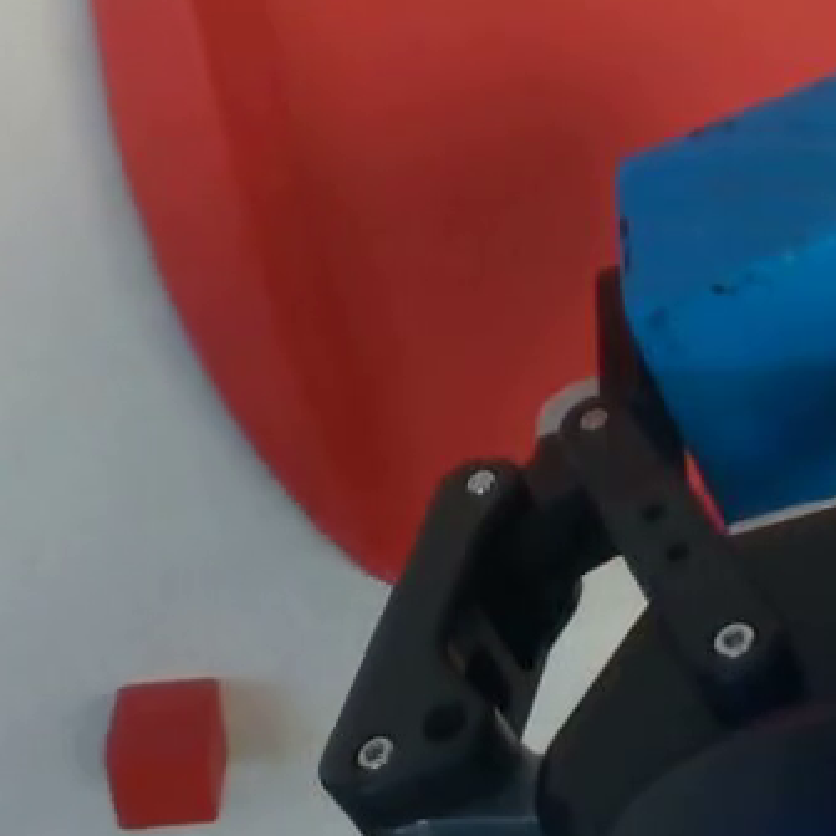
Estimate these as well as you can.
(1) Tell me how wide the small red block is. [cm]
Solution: 3.3 centimeters.
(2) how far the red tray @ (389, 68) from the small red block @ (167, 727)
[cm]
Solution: 19.9 centimeters.
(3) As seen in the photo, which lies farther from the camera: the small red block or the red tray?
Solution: The small red block.
